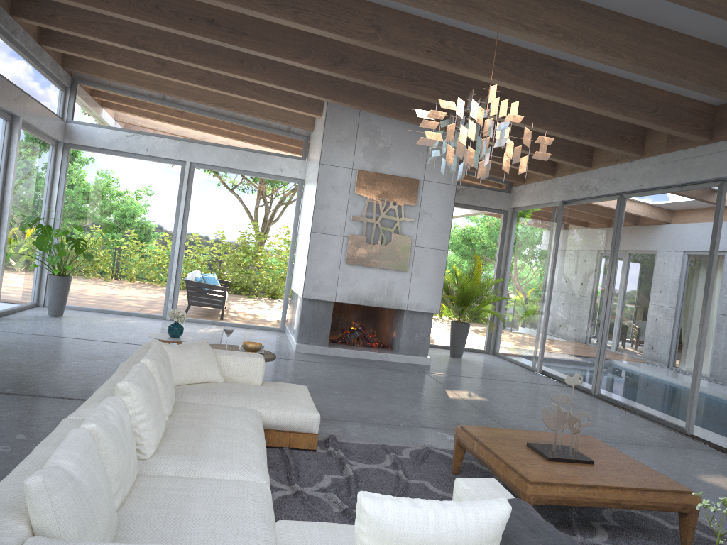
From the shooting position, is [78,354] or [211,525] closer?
[211,525]

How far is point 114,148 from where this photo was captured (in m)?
10.3

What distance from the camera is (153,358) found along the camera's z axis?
143 inches

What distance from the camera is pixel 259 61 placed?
8.06 metres

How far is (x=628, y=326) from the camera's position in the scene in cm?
796

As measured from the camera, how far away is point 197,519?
2422 mm

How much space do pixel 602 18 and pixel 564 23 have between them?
34 cm

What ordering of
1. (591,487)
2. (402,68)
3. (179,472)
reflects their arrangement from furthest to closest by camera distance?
(402,68), (591,487), (179,472)

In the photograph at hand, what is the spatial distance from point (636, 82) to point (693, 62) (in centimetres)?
122

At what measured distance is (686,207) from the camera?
7193mm

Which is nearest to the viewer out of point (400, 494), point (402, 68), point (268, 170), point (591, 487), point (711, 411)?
point (591, 487)

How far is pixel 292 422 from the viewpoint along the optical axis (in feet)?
14.3

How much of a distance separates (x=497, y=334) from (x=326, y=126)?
518cm

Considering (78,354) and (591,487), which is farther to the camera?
(78,354)

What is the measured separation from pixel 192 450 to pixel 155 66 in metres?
7.13

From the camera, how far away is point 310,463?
4161mm

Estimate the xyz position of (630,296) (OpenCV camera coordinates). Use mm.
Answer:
(3396, 311, 7998)

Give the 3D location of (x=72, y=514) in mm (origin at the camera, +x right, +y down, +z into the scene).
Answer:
(-840, 697, 1814)

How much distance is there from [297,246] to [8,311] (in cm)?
442

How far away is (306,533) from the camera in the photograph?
7.99 ft

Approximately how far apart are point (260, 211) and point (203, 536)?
8.88 meters

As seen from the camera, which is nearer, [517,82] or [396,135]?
[517,82]

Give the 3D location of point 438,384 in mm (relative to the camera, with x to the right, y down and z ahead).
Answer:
(929, 1387, 7808)
